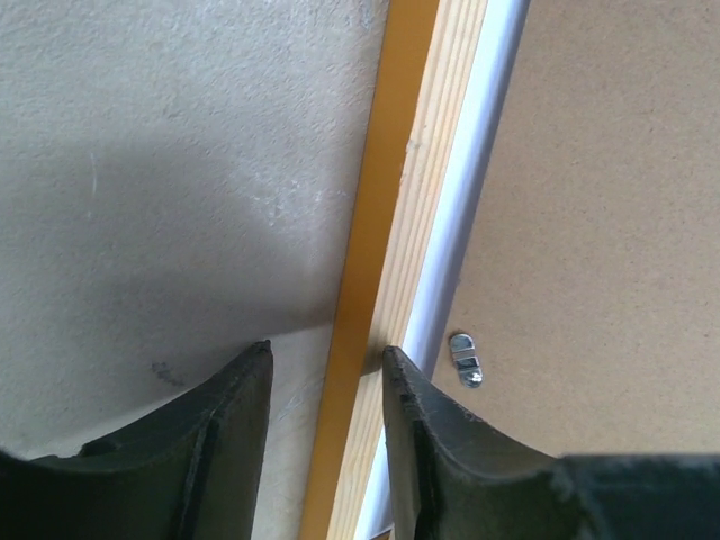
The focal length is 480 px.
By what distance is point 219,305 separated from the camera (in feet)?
0.434

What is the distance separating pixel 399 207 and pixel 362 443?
0.287 feet

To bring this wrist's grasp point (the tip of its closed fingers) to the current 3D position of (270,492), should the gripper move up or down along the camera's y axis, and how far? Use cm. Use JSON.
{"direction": "down", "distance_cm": 5.9}

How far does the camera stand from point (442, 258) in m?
0.161

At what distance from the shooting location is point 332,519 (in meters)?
0.182

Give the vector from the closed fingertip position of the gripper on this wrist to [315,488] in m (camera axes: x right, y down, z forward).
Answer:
(-0.007, 0.059, 0.037)

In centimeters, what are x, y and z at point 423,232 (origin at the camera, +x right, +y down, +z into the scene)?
(1.8, -1.1, 13.7)

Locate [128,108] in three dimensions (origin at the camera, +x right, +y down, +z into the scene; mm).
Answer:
(-48, -33, 99)

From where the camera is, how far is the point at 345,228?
0.468 ft

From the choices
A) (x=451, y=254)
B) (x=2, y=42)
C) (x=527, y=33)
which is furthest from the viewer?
(x=451, y=254)

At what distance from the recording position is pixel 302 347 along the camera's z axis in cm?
15.5

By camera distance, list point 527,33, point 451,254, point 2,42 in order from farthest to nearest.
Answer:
1. point 451,254
2. point 527,33
3. point 2,42

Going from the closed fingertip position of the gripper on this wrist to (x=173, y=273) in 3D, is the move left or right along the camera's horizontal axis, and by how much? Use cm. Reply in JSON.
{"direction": "left", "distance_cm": 3.7}

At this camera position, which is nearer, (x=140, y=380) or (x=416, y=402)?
(x=416, y=402)

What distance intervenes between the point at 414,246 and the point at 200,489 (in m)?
0.083

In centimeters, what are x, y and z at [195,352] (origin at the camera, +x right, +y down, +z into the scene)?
(-4.7, 2.3, 13.5)

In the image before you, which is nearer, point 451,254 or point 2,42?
point 2,42

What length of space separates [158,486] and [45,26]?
82mm

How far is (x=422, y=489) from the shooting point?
83mm

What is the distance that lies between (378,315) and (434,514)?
73 mm

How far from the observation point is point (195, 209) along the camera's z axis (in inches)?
4.58

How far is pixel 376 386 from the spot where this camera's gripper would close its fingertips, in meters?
0.022

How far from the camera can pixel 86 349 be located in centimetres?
11.8

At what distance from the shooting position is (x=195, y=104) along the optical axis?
0.106m

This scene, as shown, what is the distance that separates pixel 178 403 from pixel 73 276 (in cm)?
4.1

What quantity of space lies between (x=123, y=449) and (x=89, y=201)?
0.191ft

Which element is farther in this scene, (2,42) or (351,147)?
(351,147)
